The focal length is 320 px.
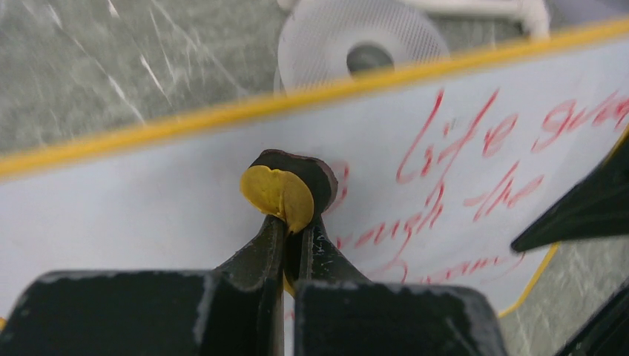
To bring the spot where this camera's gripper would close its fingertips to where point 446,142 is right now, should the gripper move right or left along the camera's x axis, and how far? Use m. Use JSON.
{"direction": "right", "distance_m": 0.068}

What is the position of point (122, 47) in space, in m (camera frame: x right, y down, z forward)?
(-0.220, -0.153, 0.364)

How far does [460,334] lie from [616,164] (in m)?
0.216

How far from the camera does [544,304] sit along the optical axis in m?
0.386

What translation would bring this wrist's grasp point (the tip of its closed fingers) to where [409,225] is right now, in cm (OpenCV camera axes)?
(6.1, 0.9, 3.3)

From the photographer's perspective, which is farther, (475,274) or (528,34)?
(528,34)

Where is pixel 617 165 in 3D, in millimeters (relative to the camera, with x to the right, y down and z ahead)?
(170, -8, 177)

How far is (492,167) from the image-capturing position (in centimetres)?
16.5

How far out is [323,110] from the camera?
12.9 centimetres

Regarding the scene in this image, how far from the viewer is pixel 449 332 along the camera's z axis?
0.100ft

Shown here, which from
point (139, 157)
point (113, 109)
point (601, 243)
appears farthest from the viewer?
point (601, 243)

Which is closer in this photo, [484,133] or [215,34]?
[484,133]

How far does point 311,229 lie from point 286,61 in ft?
0.828

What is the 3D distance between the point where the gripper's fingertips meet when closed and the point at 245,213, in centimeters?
2.7

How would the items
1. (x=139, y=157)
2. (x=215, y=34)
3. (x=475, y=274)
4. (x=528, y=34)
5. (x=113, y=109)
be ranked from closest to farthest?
1. (x=139, y=157)
2. (x=475, y=274)
3. (x=113, y=109)
4. (x=215, y=34)
5. (x=528, y=34)

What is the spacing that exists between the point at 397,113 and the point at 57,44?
406 millimetres

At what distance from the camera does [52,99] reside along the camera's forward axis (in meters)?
0.336

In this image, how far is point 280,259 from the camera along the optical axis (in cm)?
8.7

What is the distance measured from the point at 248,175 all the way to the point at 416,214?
0.332 ft

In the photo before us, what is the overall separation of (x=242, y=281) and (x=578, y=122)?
0.582 ft

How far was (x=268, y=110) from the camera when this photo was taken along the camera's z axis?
0.126 meters

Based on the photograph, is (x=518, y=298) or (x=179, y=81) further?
(x=179, y=81)

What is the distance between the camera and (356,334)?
0.031 meters

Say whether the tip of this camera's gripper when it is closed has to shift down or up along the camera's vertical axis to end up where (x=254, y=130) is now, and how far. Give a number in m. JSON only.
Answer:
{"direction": "up", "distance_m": 0.037}

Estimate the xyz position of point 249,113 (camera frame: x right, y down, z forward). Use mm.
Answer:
(-25, -26, 125)

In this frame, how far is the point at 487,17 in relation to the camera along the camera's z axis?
47.3cm

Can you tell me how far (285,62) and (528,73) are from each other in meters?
0.237
